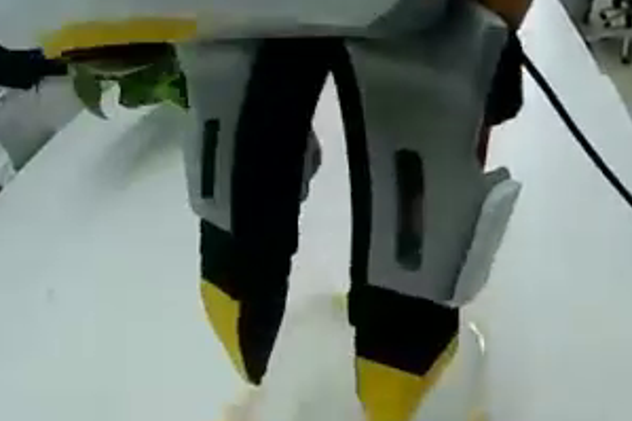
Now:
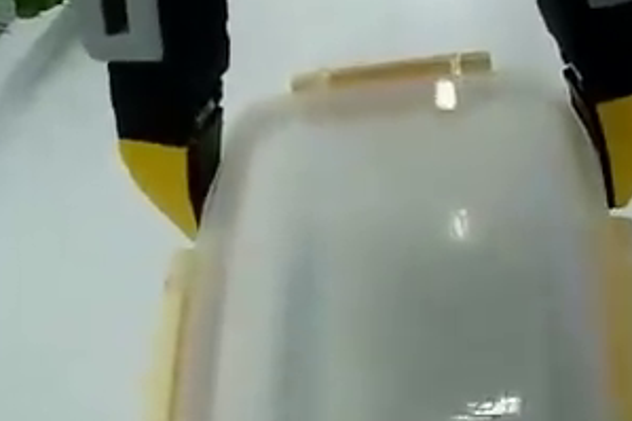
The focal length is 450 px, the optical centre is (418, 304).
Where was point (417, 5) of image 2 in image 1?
hidden
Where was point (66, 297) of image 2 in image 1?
[129, 375]
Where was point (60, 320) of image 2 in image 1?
[120, 390]
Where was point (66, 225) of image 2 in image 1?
[137, 318]
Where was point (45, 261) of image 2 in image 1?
[114, 340]
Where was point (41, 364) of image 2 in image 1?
[96, 417]
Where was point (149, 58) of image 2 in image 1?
moved
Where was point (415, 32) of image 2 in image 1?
hidden
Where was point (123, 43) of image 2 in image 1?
moved
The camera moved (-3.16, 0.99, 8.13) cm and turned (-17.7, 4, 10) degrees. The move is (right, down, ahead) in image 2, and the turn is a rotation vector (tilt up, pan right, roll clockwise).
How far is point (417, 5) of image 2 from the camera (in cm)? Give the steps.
Same point in image 1: hidden, so can't triangulate
Depth ≈ 24.5 cm
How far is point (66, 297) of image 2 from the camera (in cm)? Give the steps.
Same point in image 1: (129, 375)
Lens distortion: too large to triangulate
Depth ≈ 20.8 cm
